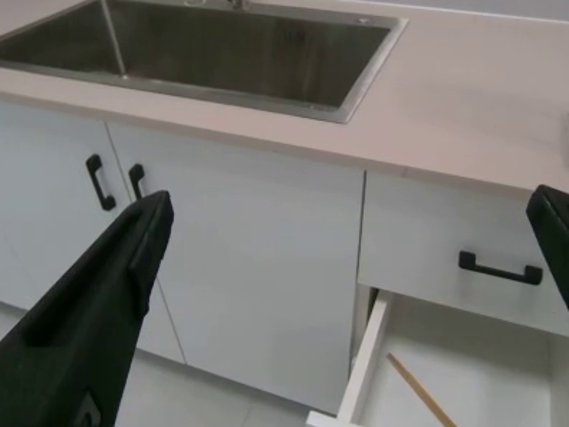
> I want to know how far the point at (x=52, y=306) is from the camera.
87 millimetres
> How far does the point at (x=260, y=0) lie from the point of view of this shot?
1033 millimetres
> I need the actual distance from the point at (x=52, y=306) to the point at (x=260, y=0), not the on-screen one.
1056 millimetres
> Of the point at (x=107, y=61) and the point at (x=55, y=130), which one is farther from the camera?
the point at (x=107, y=61)
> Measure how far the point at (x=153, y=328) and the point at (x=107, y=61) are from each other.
595 millimetres
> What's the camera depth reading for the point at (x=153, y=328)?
1008 millimetres
